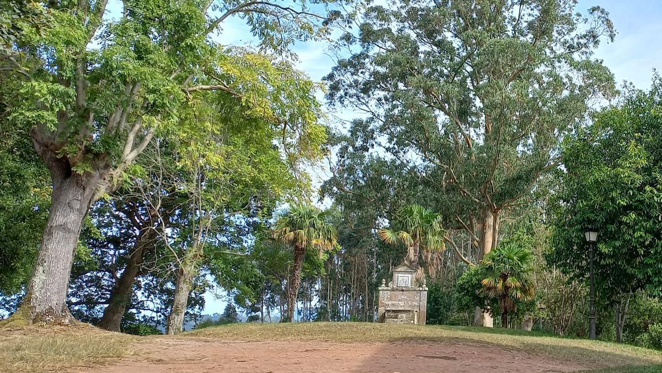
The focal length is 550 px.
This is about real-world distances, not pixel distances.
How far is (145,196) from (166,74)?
292 inches

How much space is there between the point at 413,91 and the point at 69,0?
14404 mm

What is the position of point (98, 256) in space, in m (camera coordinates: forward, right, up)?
(23.02, -9.70, -2.90)

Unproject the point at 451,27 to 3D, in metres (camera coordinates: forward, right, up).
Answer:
(24.22, 5.29, 6.95)

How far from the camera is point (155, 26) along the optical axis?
10.3 metres

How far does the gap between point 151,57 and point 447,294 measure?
28.4m

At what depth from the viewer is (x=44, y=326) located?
10.2 meters

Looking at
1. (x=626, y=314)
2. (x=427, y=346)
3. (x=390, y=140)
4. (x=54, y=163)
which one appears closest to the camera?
(x=427, y=346)

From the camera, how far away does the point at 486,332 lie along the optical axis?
46.8 ft

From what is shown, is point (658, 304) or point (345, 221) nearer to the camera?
point (658, 304)

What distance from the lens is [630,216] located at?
1255 centimetres

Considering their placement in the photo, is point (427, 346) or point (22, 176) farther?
point (22, 176)

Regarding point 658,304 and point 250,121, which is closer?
point 250,121

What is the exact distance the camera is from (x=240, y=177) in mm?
17094

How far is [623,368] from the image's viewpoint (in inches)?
280

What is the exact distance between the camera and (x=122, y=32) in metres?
9.82

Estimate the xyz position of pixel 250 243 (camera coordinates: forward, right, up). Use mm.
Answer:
(23297, -3388, -2399)

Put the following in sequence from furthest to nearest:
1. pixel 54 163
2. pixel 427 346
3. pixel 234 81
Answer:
pixel 234 81 → pixel 54 163 → pixel 427 346

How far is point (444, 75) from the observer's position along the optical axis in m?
23.2

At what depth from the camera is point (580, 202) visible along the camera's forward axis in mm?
13828

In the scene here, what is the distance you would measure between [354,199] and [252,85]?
493 inches

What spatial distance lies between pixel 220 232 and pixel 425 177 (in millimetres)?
8886

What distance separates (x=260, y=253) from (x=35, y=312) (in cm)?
1326
